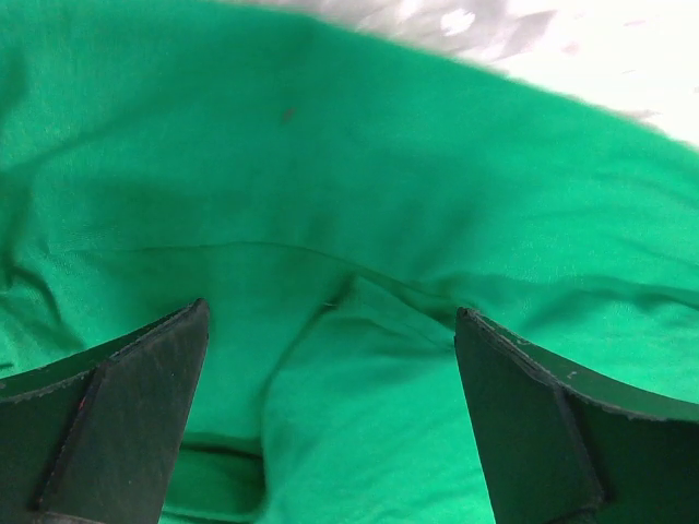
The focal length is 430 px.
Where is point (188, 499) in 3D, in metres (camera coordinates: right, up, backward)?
(-0.077, -0.113, -0.204)

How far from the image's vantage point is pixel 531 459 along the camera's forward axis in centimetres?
8.7

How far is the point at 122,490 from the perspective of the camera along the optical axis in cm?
9.4

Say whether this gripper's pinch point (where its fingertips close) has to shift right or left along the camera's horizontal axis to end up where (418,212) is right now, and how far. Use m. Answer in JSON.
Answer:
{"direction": "right", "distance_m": 0.034}

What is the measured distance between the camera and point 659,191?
0.204m

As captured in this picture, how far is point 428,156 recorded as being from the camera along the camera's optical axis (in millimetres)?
162

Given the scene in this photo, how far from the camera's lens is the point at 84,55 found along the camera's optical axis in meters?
0.119

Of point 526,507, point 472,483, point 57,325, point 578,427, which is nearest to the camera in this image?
point 578,427

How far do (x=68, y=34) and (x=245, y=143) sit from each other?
0.181 ft

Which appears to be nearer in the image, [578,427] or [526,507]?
[578,427]

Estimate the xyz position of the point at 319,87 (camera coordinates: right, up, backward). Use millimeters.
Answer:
(-9, 59, -142)

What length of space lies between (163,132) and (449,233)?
0.375 feet

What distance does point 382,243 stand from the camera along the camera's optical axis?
175 millimetres

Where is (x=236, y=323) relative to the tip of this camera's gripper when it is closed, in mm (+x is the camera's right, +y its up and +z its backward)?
(-37, -5, -16)

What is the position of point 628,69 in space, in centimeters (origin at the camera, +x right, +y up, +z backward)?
(11.6, 8.1, -17.5)

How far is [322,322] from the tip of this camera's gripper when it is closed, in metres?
0.037

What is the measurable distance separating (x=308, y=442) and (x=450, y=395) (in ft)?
0.265

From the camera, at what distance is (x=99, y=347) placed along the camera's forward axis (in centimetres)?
10.3

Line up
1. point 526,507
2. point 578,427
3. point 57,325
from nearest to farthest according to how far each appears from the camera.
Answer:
1. point 578,427
2. point 526,507
3. point 57,325

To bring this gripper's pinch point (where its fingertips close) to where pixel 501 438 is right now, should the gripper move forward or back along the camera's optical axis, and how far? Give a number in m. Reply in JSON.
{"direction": "back", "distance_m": 0.045}

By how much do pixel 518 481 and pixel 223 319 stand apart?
0.370 feet

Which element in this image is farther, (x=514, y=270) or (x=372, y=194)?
(x=514, y=270)

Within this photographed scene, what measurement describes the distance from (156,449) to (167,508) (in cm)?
12.0

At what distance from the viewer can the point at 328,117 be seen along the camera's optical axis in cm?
14.7

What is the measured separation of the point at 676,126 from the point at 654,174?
0.024 metres

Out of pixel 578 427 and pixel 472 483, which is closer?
pixel 578 427

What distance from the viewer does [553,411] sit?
7.8cm
